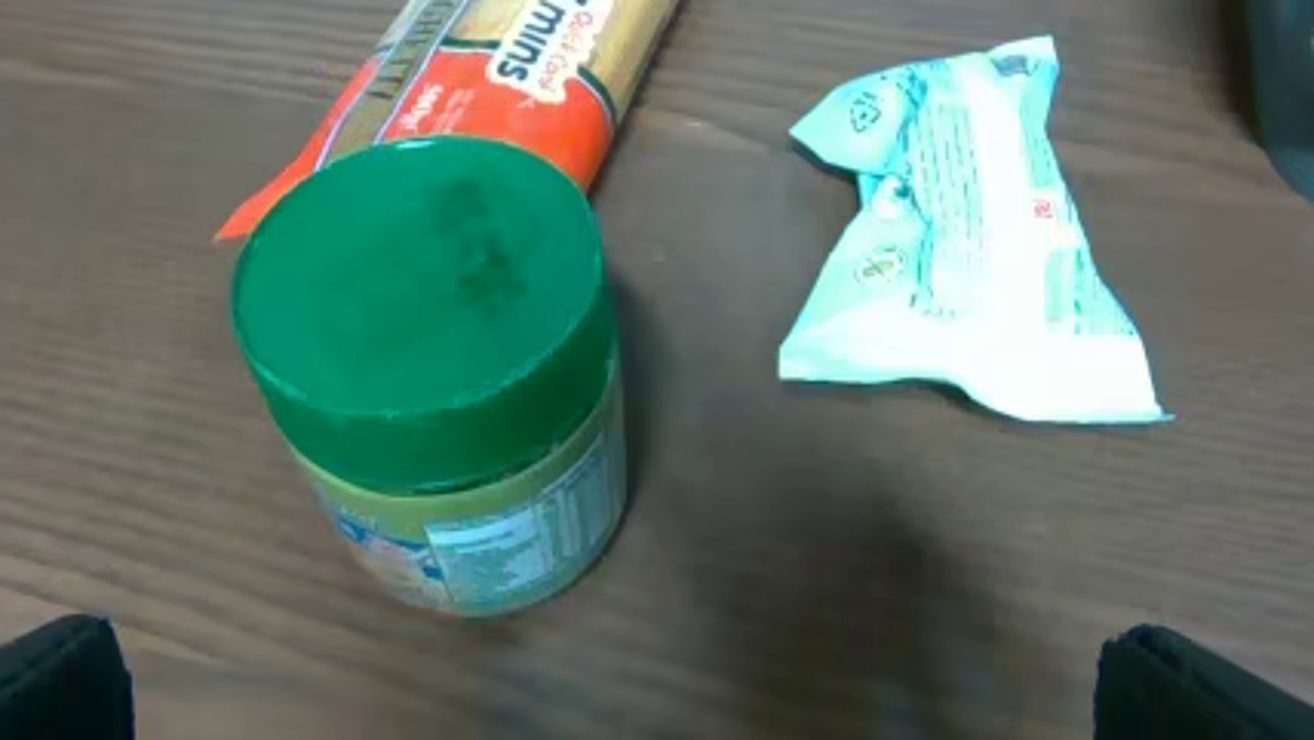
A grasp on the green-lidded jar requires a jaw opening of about 6 centimeters.
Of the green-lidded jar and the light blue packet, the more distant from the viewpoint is the light blue packet.
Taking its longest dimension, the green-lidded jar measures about 10 centimeters.
